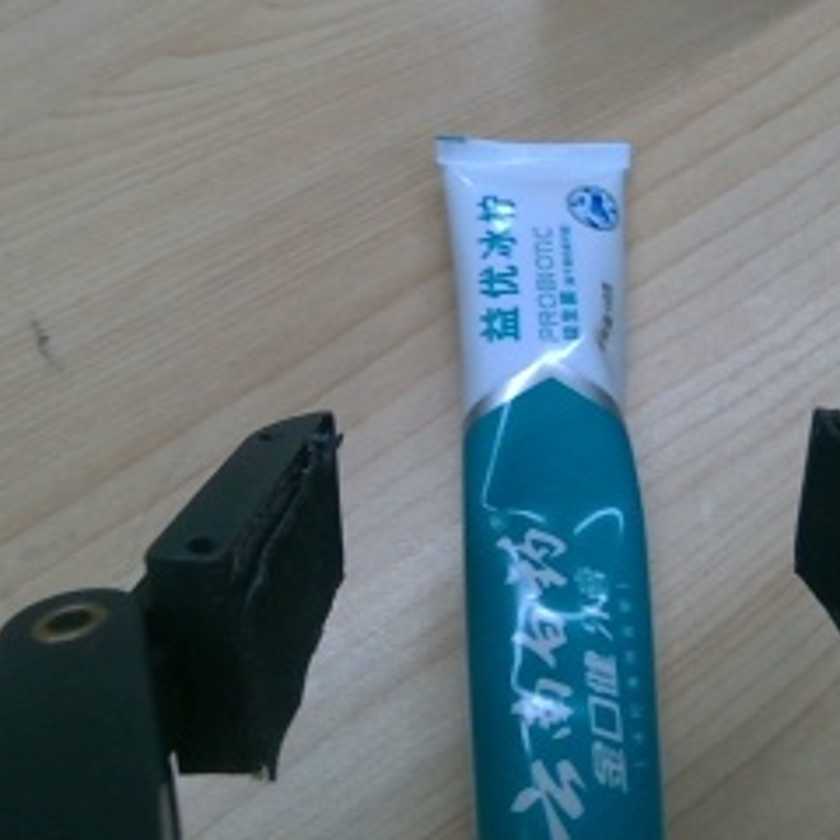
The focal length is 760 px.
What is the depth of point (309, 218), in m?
0.193
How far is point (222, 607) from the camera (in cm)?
6.9
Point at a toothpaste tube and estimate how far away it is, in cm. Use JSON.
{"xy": [554, 526], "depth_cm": 14.3}
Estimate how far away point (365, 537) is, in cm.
16.5
